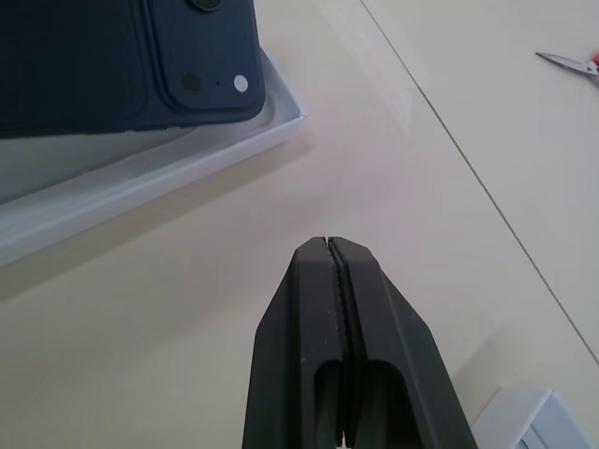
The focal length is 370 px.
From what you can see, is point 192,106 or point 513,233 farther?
point 513,233

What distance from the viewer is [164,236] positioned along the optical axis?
0.171 meters

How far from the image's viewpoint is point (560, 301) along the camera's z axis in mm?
265

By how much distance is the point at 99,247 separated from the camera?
0.159 metres

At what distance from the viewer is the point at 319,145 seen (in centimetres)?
22.5

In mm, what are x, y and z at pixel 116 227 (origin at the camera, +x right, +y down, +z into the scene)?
(-79, 2, 164)

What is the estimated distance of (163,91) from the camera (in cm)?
13.2

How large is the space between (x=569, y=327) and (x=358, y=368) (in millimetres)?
277

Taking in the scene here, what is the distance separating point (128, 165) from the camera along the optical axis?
16.7 centimetres

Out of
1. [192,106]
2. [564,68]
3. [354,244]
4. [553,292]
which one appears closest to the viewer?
[354,244]

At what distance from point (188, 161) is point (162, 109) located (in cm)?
4.4

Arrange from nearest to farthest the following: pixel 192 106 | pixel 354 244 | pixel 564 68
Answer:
pixel 354 244 < pixel 192 106 < pixel 564 68

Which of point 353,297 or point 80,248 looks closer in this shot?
point 353,297

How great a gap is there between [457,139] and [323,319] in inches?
10.36

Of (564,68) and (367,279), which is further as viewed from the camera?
(564,68)

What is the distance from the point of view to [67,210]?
0.494ft

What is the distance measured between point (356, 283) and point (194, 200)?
12.9 centimetres

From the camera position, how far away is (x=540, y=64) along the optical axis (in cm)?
36.8

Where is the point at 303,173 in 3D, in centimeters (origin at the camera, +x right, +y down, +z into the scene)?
(0.5, -2.9, 21.4)

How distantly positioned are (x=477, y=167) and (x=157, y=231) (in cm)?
23.6

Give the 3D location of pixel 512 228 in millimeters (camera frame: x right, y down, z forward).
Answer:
(162, 3, 272)

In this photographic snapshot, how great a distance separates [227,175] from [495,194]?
0.206 metres

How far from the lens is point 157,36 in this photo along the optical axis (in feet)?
0.419
